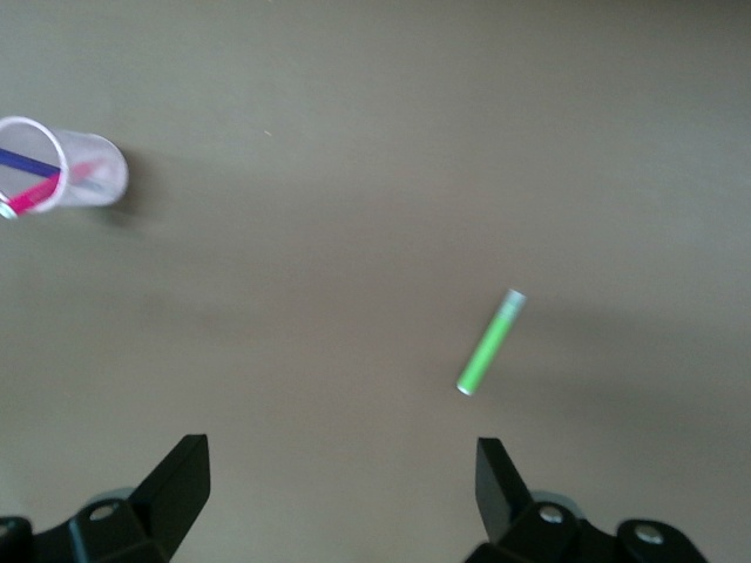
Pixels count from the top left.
### Can you confirm the green pen lies to the right of the end effector?
yes

### Would a 40 cm advance of the TCP along its approach vector fall short of the green pen?
no

